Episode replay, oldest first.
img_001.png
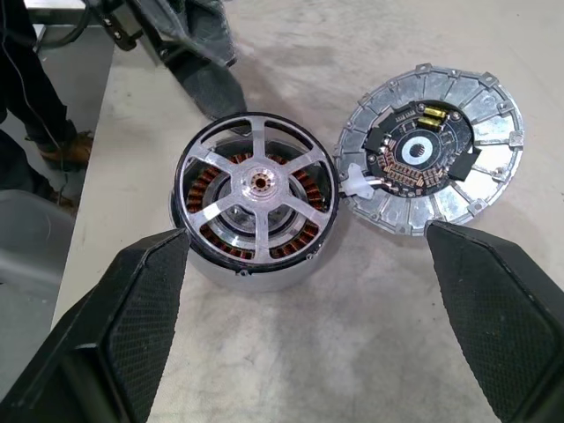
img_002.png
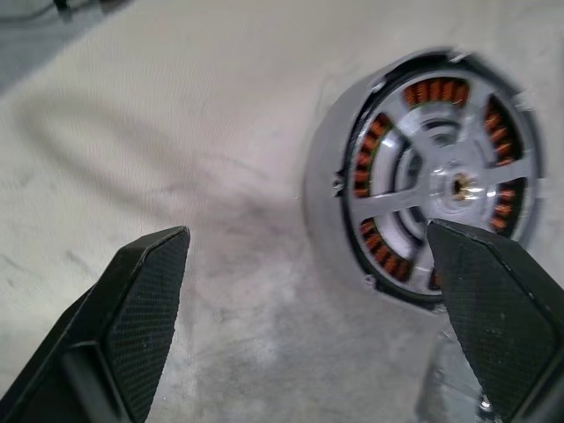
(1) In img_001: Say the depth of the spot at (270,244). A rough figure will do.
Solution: 17 cm.
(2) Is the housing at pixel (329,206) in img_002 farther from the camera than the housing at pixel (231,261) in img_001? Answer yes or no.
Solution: No.
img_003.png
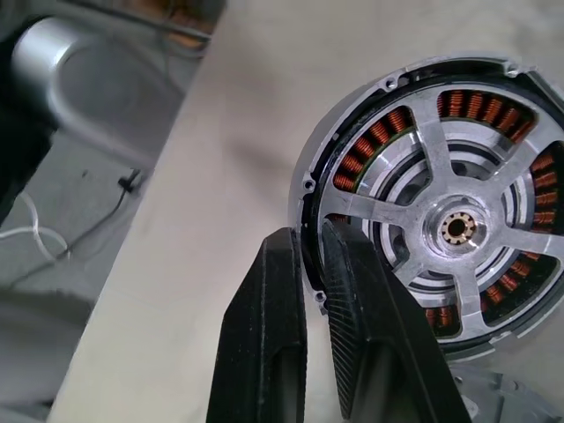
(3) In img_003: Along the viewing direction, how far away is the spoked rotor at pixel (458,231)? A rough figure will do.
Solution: 10 cm.
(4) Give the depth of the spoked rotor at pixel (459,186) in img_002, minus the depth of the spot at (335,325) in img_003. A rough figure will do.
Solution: 6 cm.
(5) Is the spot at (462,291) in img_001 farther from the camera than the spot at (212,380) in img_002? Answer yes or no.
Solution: No.
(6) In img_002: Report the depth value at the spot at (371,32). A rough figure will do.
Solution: 14 cm.
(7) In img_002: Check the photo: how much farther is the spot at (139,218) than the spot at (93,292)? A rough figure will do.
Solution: 5 cm.
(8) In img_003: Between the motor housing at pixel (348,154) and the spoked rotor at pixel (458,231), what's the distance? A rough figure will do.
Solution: 4 cm.
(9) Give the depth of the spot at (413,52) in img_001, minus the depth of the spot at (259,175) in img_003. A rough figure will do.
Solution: 19 cm.
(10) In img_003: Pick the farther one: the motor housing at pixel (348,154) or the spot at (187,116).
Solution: The spot at (187,116).
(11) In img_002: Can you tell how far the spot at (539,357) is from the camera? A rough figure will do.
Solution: 6 cm.
